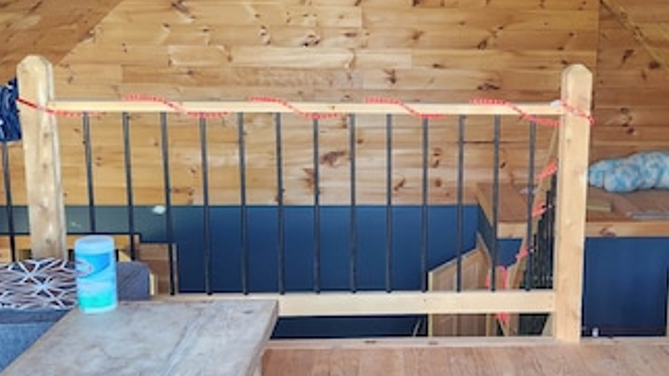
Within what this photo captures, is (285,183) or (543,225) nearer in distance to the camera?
(543,225)

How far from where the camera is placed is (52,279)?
296 centimetres

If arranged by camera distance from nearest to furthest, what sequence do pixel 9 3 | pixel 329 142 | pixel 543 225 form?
1. pixel 9 3
2. pixel 543 225
3. pixel 329 142

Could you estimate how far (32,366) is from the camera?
2057 millimetres

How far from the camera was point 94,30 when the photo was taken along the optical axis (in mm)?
5651

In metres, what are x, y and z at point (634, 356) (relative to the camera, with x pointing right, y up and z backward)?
(1.08, -0.61, -3.08)

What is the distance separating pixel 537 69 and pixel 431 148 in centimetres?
89

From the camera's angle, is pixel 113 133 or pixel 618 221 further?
pixel 113 133

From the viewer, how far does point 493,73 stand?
18.6 feet

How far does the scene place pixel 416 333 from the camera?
6.32 metres

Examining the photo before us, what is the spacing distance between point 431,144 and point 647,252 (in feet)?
5.25

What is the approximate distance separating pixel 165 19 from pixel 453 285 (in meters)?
2.55

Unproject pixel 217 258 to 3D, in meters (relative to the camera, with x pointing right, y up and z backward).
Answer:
(-0.82, -0.50, -6.48)

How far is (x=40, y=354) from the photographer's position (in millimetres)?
2125

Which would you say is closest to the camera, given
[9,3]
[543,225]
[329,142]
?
[9,3]

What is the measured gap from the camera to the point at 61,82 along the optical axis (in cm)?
579

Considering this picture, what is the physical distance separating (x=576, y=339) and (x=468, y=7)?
114 inches

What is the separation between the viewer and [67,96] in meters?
5.84

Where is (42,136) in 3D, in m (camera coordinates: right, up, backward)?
(-0.99, 0.18, -3.22)

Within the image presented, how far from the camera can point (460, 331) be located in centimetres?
585

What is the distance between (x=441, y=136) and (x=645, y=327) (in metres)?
1.83

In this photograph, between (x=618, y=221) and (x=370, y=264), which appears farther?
(x=370, y=264)

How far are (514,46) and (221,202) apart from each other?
2.28 metres
